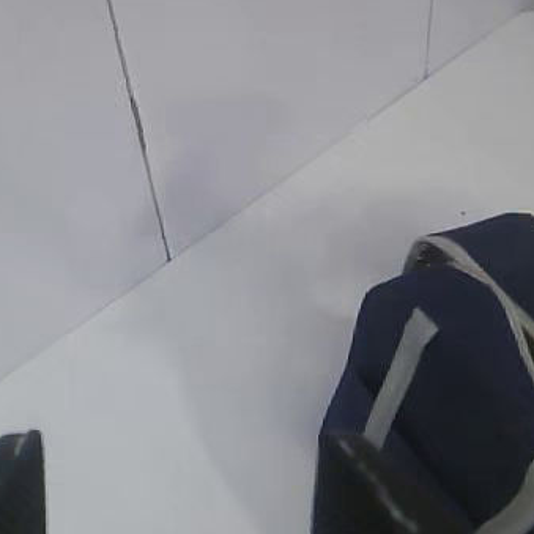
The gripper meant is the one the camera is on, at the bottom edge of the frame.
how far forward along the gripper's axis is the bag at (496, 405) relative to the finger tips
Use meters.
about 0.246 m
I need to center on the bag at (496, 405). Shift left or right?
right
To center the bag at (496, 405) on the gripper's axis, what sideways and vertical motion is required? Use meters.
0.162 m right, 0.122 m down
